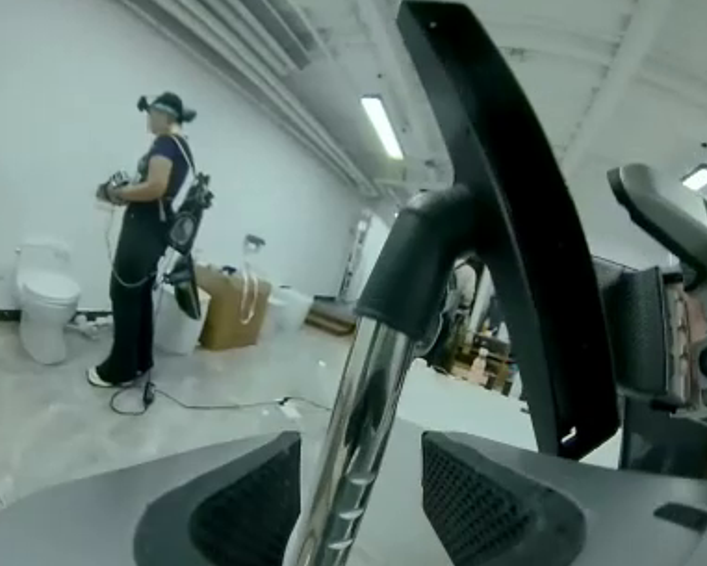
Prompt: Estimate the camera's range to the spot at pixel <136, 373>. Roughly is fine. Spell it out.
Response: one hundred thirty-five centimetres

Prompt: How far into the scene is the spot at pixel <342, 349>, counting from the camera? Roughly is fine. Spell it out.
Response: three hundred thirty-nine centimetres

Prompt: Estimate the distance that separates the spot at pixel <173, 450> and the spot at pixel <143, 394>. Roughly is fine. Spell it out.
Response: forty-five centimetres

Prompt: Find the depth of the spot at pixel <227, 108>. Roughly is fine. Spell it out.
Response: two hundred forty-four centimetres

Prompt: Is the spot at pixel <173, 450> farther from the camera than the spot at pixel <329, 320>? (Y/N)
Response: N

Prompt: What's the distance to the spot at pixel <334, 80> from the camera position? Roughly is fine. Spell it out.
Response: two hundred fifty-five centimetres

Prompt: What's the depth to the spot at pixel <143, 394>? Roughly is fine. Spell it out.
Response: one hundred twenty-five centimetres

